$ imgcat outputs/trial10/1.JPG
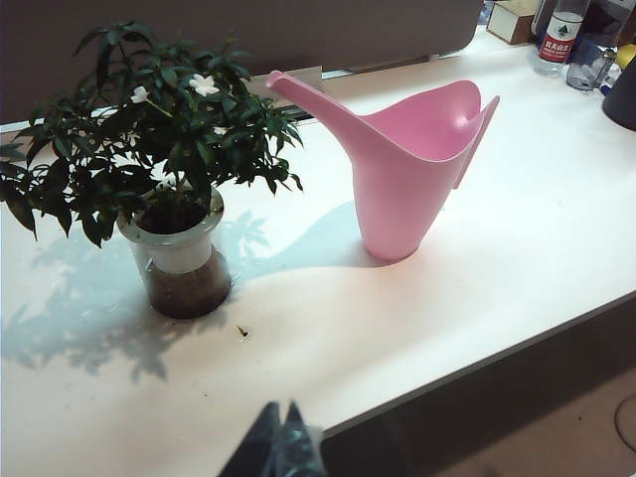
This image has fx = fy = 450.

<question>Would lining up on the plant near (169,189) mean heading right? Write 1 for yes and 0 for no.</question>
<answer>0</answer>
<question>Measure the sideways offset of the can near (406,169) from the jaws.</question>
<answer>right 0.093 m</answer>
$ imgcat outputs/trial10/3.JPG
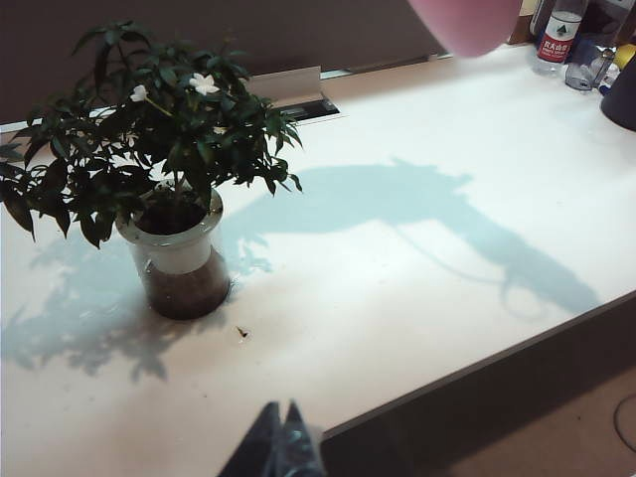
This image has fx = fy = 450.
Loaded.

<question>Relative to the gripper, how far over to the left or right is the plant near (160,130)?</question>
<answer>left 0.125 m</answer>
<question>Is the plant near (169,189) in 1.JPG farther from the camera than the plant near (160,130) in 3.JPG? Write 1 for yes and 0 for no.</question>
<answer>1</answer>
